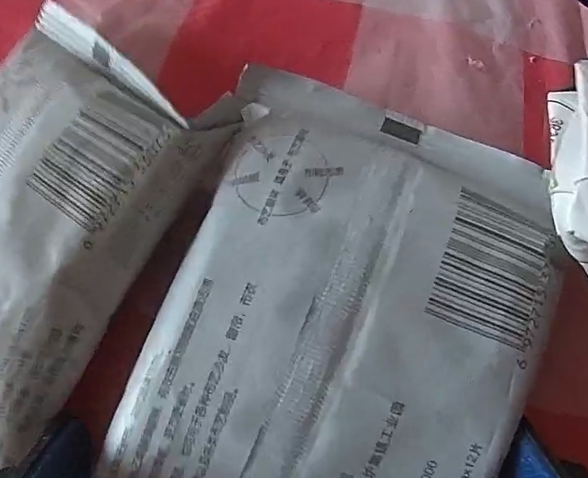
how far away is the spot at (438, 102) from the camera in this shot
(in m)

Approximately 0.131 metres

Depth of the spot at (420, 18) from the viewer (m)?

Approximately 0.141 metres

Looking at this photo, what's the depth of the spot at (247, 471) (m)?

Approximately 0.086 metres

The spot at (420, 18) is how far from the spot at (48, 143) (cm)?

Approximately 11.5 centimetres

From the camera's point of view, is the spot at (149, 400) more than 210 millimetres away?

Nope

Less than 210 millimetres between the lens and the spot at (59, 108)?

Yep

